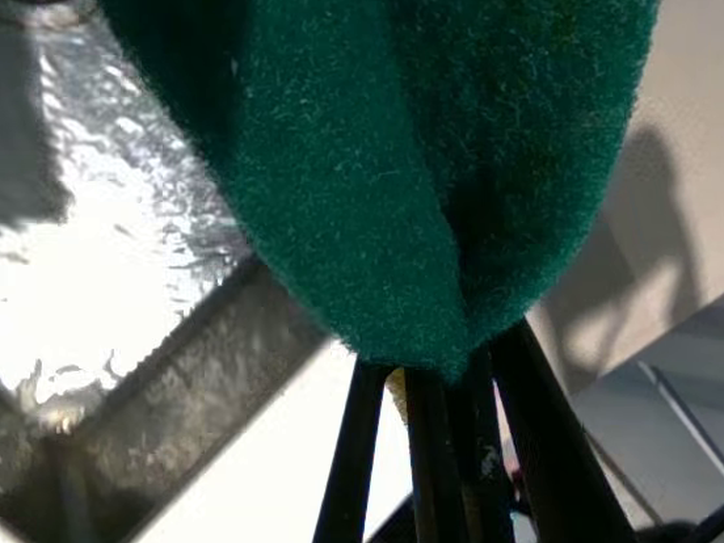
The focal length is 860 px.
The spot at pixel (19, 327) from the spot at pixel (196, 488), distance, in mm? Answer: Approximately 249 mm.
3000 mm — is the spot at pixel (682, 387) closer than that to the camera? Yes or no? Answer: Yes.
What is the true 3D distance from the spot at pixel (682, 387) to the spot at pixel (30, 453), in mm? Answer: roughly 779 mm
What's the straight distance from the spot at pixel (40, 236) over to the spot at pixel (29, 147), in mm? Answer: Around 63 mm, point to point.
Am I right that the spot at pixel (30, 453) is closer to the camera than the spot at pixel (196, 488), or not? Yes or no? Answer: No.
What's nearer the camera in this picture, the spot at pixel (29, 147) or the spot at pixel (131, 461)? Answer: The spot at pixel (131, 461) is closer to the camera.
